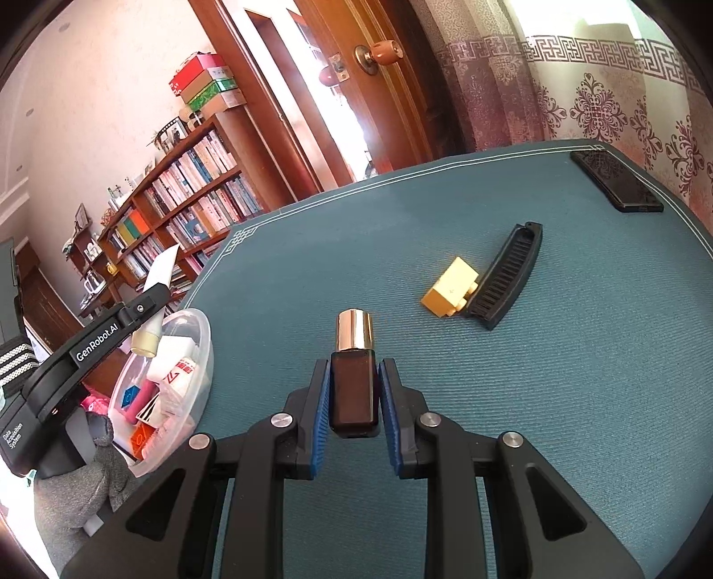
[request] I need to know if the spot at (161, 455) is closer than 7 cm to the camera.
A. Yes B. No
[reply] B.
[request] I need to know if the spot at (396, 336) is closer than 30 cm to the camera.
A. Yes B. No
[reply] A.
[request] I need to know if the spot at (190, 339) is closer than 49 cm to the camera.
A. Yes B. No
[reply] A.
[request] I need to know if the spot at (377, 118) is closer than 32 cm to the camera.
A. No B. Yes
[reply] A.
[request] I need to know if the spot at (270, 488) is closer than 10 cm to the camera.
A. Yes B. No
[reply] A.
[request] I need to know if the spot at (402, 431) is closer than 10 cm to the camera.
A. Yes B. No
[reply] A.
